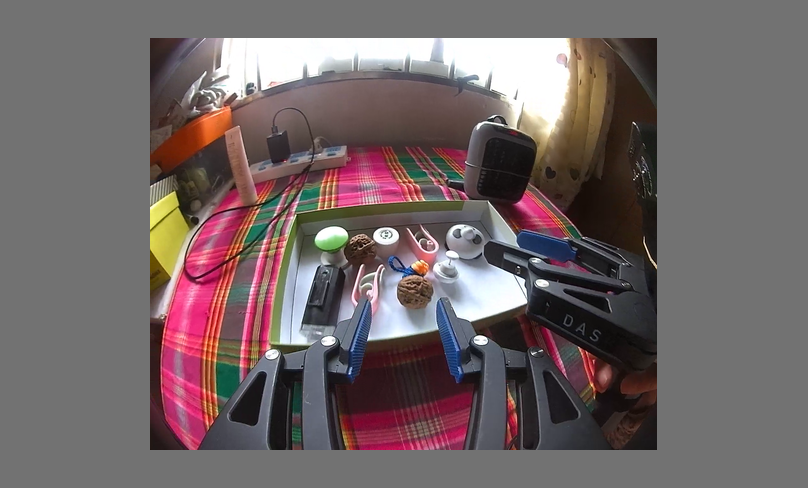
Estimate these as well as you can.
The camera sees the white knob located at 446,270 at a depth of 17.7 centimeters.
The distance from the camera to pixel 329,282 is 15.5 centimeters.
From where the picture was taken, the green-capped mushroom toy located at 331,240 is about 17.3 centimeters away.
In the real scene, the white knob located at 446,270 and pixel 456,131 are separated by 53.0 centimeters, point to point.
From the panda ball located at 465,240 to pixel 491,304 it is 7.3 centimeters.
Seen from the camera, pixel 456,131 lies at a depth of 50.7 centimeters.
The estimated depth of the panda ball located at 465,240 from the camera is 20.6 centimeters.
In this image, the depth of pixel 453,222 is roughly 25.0 centimeters.
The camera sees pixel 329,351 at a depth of 7.0 centimeters.
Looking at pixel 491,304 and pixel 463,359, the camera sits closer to pixel 463,359.
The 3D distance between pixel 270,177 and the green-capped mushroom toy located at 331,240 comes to 30.3 centimeters.
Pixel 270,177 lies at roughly 32.3 centimeters from the camera.
